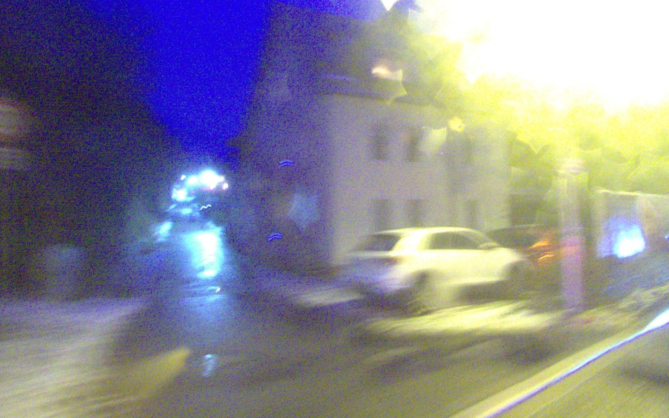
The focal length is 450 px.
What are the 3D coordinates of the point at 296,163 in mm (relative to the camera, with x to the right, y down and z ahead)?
(-1680, -1946, 19749)

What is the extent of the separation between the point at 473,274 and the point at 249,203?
18.9m

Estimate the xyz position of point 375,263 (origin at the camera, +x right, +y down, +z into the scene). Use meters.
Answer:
(0.74, 0.95, 8.21)

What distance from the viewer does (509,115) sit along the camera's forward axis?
69.5 ft

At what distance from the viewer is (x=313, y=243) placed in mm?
18065

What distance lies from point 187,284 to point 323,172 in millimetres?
6574

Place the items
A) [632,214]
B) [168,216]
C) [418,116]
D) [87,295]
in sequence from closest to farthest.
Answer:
[632,214] → [87,295] → [418,116] → [168,216]

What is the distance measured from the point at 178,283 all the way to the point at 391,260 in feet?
37.7

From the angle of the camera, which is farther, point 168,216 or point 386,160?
point 168,216

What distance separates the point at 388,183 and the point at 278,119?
6945mm

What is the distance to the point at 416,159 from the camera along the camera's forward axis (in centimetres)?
1868

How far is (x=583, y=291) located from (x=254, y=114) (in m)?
19.9

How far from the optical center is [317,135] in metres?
17.8

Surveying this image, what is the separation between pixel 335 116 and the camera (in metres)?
16.8

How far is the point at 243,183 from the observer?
27.2m

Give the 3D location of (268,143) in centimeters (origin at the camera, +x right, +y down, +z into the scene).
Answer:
(-337, -323, 2291)

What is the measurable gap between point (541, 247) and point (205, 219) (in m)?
47.3

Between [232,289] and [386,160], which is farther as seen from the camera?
[386,160]

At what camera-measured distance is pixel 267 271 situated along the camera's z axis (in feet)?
60.7

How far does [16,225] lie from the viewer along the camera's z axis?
10063 millimetres

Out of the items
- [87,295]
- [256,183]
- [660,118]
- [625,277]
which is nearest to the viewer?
[625,277]

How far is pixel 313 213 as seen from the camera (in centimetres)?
1866

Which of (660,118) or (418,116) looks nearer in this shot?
(660,118)
